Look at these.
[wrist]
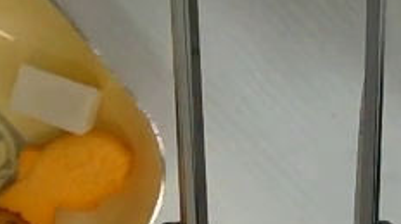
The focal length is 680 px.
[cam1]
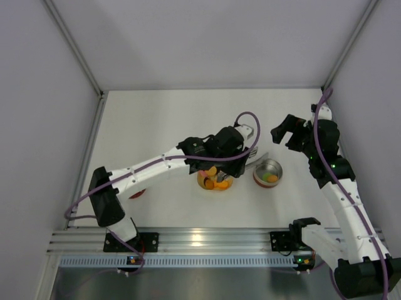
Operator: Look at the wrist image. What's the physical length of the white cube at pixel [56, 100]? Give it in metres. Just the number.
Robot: 0.037
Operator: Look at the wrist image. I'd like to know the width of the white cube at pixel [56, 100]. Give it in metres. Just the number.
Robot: 0.021
